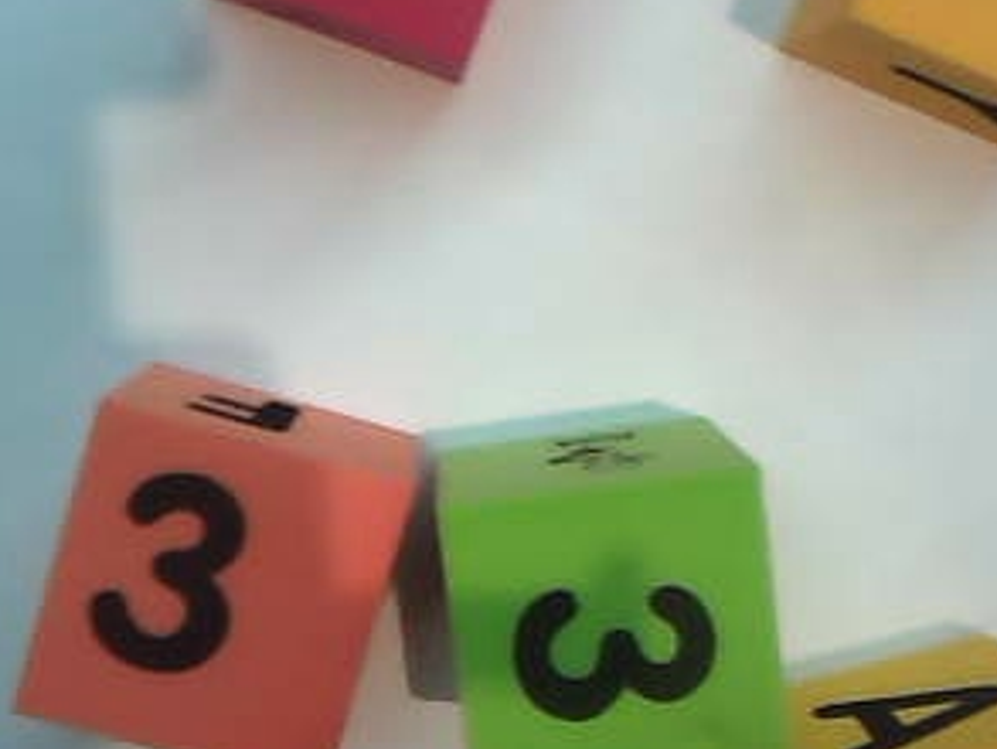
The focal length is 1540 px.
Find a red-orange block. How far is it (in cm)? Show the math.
Location: (226, 563)
Opposite edges: (62, 529), (373, 618)
Apparent span = sqrt((373 - 62)^2 + (618 - 529)^2) = 323 px
Physical span: about 4.9 cm
Depth = focal length * physical span / apparent span = 1540 * 4.9 / 323 = 23.4 cm
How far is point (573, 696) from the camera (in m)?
0.240
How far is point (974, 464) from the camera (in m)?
0.288
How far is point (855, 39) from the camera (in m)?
0.245
